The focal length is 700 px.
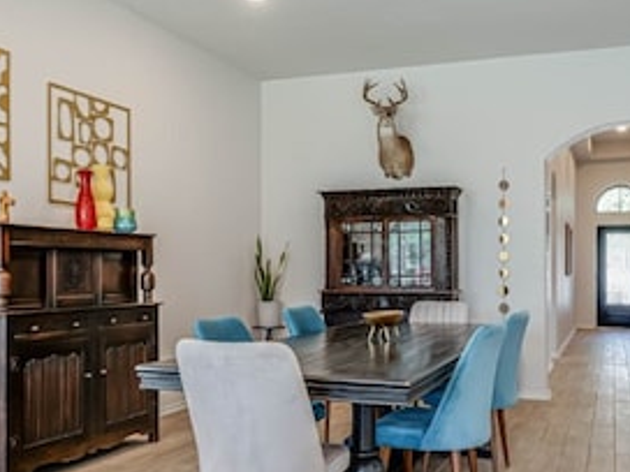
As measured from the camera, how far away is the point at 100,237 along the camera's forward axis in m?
4.26

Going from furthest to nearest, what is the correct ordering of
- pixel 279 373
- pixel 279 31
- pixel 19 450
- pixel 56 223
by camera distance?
pixel 279 31 → pixel 56 223 → pixel 19 450 → pixel 279 373

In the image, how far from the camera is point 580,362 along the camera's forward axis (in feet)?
25.6

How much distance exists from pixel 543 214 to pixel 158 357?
329 centimetres

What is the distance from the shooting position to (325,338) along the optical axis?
3.73 metres

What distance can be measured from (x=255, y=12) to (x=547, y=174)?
2789mm

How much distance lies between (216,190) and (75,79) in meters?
1.67

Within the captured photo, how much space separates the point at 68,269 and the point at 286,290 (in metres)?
2.75

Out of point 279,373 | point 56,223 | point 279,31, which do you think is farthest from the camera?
point 279,31

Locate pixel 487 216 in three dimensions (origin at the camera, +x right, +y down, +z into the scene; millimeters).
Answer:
(1511, -163, 5943)

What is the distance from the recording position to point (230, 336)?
3.68 meters

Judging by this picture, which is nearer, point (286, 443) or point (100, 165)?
point (286, 443)

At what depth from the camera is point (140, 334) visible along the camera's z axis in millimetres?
4477

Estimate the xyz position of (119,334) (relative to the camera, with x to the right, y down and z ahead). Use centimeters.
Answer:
(-115, 60, 433)

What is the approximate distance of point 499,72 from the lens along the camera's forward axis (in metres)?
5.98

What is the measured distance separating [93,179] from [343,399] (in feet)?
8.80

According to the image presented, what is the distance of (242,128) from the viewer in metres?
6.57

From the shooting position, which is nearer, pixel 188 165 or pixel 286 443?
pixel 286 443

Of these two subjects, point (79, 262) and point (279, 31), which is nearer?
point (79, 262)

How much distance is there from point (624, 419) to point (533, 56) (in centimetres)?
308

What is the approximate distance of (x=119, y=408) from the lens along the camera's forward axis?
4293mm

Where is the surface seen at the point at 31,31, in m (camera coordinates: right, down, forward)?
(-1.62, -1.17, 4.41)

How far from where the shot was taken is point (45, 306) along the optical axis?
3967 mm
